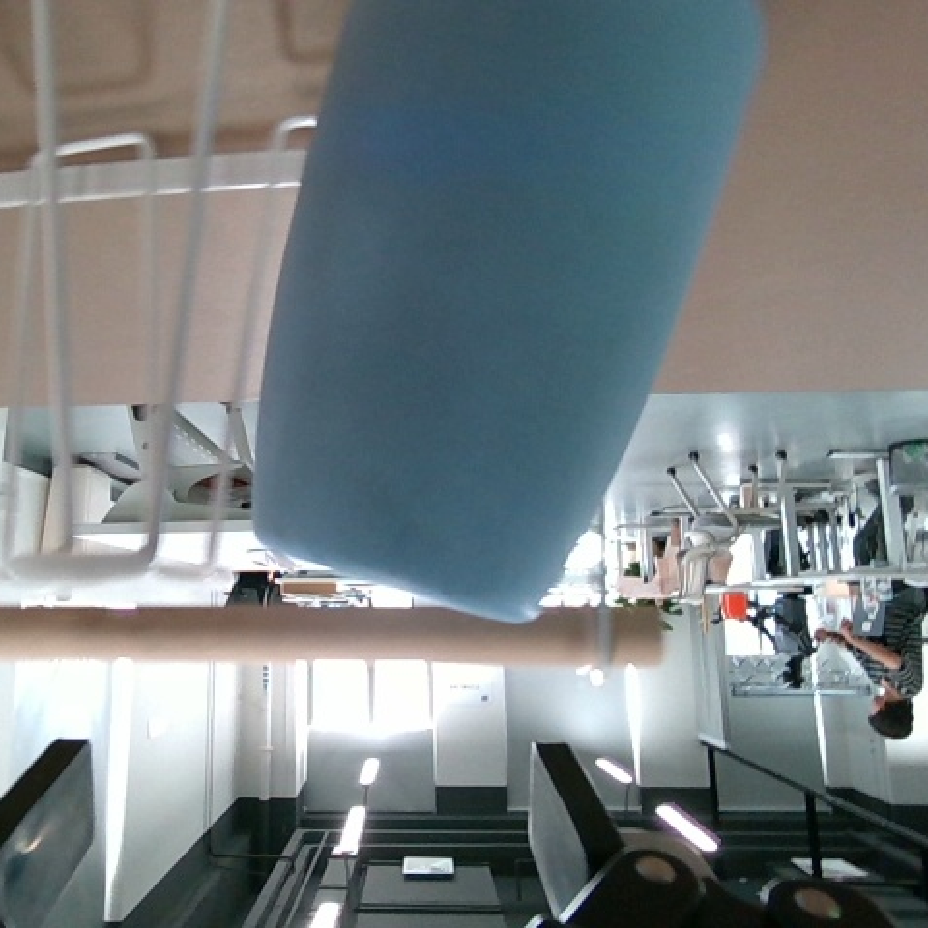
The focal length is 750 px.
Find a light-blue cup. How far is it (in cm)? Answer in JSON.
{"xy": [495, 290], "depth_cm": 14.9}
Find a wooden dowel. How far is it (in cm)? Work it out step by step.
Location: (128, 637)
Opposite edges: (202, 661), (203, 607)
Span in the image = sqrt((203 - 202)^2 + (661 - 607)^2) = 54 px
Actual span ≈ 1.3 cm
Depth = focal length * actual span / span in the image = 750 * 1.3 / 54 = 18.1 cm
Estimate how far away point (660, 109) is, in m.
0.158
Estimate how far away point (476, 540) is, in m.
0.153
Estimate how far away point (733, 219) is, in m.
0.320
